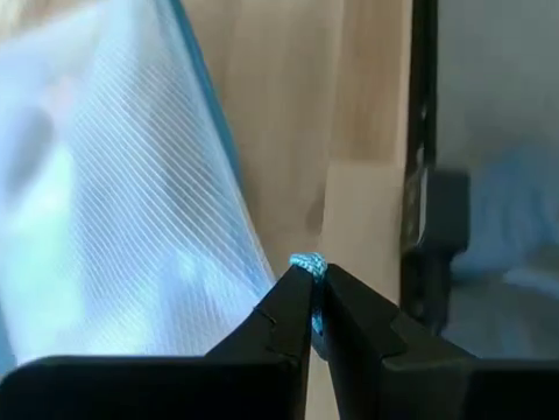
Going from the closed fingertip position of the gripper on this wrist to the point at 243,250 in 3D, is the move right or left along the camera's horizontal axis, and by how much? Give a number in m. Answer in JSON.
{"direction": "left", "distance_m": 0.032}

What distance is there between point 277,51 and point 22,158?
0.214 metres

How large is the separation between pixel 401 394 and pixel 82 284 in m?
0.242

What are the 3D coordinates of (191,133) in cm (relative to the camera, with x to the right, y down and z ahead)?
(-5.8, -5.1, 25.1)

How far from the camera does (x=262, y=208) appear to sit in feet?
0.879

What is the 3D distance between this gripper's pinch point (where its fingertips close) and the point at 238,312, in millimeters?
116

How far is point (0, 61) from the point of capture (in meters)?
0.315

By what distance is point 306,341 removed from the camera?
6.7 cm

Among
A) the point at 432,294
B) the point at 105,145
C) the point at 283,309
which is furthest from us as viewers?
the point at 105,145

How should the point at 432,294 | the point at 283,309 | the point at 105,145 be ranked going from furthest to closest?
the point at 105,145 → the point at 432,294 → the point at 283,309

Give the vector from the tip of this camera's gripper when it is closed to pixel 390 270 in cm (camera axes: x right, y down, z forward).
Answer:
(6.2, 1.9, 13.6)

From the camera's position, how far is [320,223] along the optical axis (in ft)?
0.852

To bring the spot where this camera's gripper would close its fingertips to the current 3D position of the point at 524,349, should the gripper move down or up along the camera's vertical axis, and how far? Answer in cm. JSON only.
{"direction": "down", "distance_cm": 6.3}

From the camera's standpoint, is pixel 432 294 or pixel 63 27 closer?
pixel 432 294

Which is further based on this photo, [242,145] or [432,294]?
[242,145]

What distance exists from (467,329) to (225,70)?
0.840 feet

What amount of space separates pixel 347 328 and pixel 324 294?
0.059 ft

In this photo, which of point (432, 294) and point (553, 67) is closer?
point (432, 294)

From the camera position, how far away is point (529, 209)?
24.7 cm

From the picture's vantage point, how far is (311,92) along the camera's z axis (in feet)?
0.955

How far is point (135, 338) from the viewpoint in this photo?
0.225m

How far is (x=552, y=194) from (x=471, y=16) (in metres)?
0.154

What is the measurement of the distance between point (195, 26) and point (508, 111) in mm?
258

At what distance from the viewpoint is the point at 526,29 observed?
0.952 feet

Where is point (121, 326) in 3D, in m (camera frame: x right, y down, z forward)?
(-0.097, 0.071, 0.230)

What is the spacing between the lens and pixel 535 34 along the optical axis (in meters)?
0.288

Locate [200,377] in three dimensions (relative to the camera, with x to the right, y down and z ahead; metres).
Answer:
(-0.007, 0.015, 0.034)
